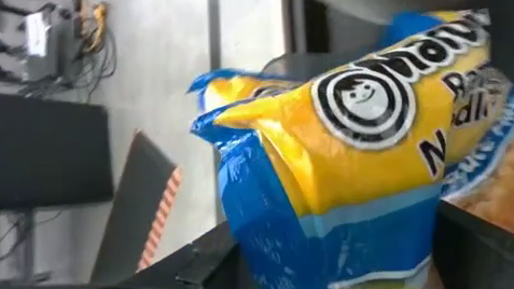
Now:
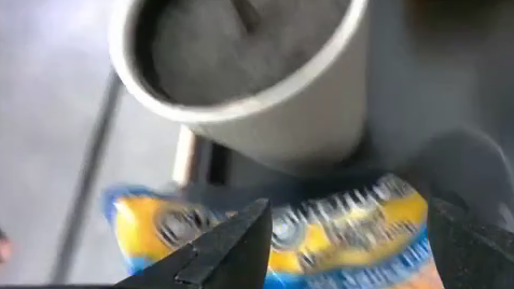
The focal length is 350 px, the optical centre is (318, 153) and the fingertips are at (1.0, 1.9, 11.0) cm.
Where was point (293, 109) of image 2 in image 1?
out of view
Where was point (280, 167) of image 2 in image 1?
[388, 11]
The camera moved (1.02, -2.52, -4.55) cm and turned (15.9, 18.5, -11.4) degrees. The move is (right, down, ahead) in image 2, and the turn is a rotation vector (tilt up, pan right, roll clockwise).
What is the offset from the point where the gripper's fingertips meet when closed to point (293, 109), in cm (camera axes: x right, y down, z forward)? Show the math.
In image 1: out of view, so can't triangulate
Depth by eye ~ 14.9 cm
Right of the camera = (x - centre x) * depth / focal length = (293 - 318) * 14.9 / 350 = -1.1 cm
Down from the camera = (y - centre y) * depth / focal length = (109 - 153) * 14.9 / 350 = -1.9 cm
Offset = (right, down, depth) - fingertips = (-1.1, -1.9, 14.9) - (1.0, 1.9, 11.0) = (-2.1, -3.8, 3.9) cm
If I closed now, would that point be between the fingertips? no
